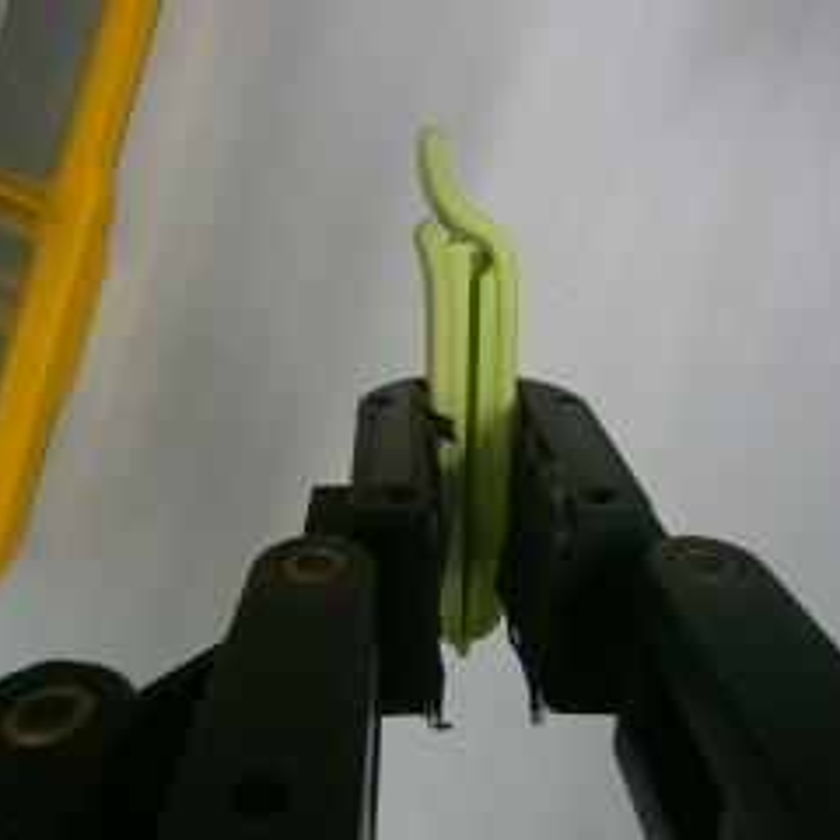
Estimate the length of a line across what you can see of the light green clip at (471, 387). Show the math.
Real size ≈ 1.1 cm
Edges: (429, 391), (513, 385)
Size in pixels = √((513 - 429)² + (391 - 385)²) = 84 px
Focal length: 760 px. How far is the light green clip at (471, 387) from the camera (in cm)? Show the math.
Depth = focal length · real size / size in pixels = 760 · 1.1 / 84 = 10.0 cm
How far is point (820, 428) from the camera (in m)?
0.273
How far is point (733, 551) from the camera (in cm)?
7.4
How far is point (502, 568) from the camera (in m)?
0.099
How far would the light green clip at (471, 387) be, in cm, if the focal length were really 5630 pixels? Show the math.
Depth = focal length · real size / size in pixels = 5630 · 1.1 / 84 = 73.7 cm
